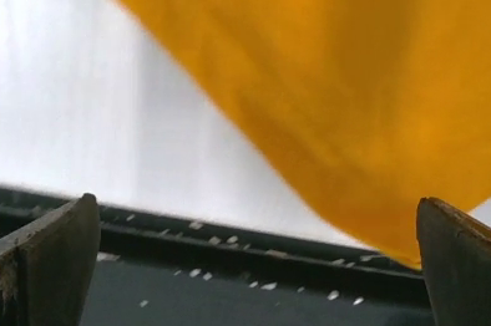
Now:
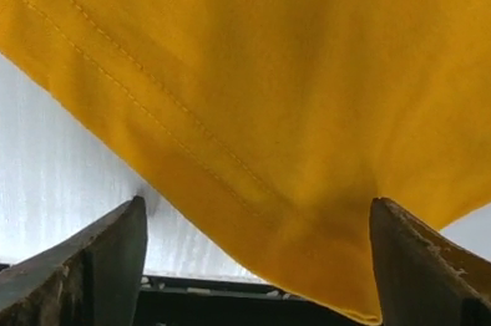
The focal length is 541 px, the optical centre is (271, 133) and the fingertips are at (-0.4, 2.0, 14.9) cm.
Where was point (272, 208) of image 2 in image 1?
[342, 173]
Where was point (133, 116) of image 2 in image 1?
[242, 88]
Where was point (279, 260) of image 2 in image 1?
[347, 216]
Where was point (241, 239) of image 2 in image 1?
[318, 195]
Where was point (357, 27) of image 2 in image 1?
[415, 28]
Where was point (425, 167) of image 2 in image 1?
[470, 145]
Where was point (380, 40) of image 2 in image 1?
[433, 38]
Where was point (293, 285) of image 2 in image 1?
[356, 241]
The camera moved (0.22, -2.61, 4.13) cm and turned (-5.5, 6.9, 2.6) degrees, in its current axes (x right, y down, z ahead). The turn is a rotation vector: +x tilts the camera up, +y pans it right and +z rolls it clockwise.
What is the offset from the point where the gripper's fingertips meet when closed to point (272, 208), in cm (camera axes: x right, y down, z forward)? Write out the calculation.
Match in image 1: (342, 173)
Lens distortion: small
Without the rotation = (342, 173) rotated by (5.5, -6.9, -2.6) degrees = (277, 119)
Parallax in y = 119 − 208 = -89 px
Pixels from centre = 119 − 133 = -14 px
Depth = (focal length × move down − pixels from centre × move ahead) / parallax = (541 × (-2.61) − (-14) × 4.13) / (-89) = (-1412.01 − (-57.82)) / (-89) = -1354.19 / (-89) = 15.2 cm
Right of the camera = (x − centre x) × depth / focal length = (272 − 271) × 15.2 / 541 = 0.0 cm
Down from the camera = (y − centre y) × depth / focal length = (208 − 133) × 15.2 / 541 = 2.1 cm
From the fingertips = (right, down, depth) − fingertips = (0.0, 2.1, 15.2) − (-0.4, 2.0, 14.9) = (0.4, 0.1, 0.3) cm
Would the fingertips close on that exact spot? yes
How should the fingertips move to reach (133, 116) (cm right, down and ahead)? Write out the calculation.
Match in image 1: (242, 88)
Lens distortion: small
Without the rotation = (242, 88) rotated by (5.5, -6.9, -2.6) degrees = (172, 37)
Parallax in y = 37 − 116 = -79 px
Pixels from centre = 37 − 133 = -96 px
Depth = (focal length × move down − pixels from centre × move ahead) / parallax = (541 × (-2.61) − (-96) × 4.13) / (-79) = (-1412.01 − (-396.48)) / (-79) = -1015.53 / (-79) = 12.9 cm
Right of the camera = (x − centre x) × depth / focal length = (133 − 271) × 12.9 / 541 = -3.3 cm
Down from the camera = (y − centre y) × depth / focal length = (116 − 133) × 12.9 / 541 = -0.4 cm
From the fingertips = (right, down, depth) − fingertips = (-3.3, -0.4, 12.9) − (-0.4, 2.0, 14.9) = (-2.9, -2.4, -2.0) cm
Would the fingertips close on that exact spot? no
